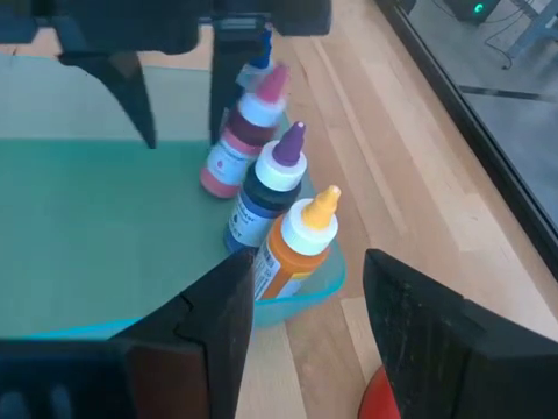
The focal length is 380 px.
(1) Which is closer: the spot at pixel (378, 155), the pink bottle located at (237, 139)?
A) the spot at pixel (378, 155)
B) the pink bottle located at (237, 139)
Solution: B
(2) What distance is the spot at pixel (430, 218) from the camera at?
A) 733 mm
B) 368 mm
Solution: B
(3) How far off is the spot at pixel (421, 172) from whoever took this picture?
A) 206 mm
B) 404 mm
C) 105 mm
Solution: B
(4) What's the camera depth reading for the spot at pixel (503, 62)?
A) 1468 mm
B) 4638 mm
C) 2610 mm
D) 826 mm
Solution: C
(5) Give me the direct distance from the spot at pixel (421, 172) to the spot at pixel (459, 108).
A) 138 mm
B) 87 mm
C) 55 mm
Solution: A
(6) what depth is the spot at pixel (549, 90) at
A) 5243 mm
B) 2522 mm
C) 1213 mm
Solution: B
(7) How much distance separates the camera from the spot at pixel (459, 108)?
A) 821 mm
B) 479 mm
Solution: B
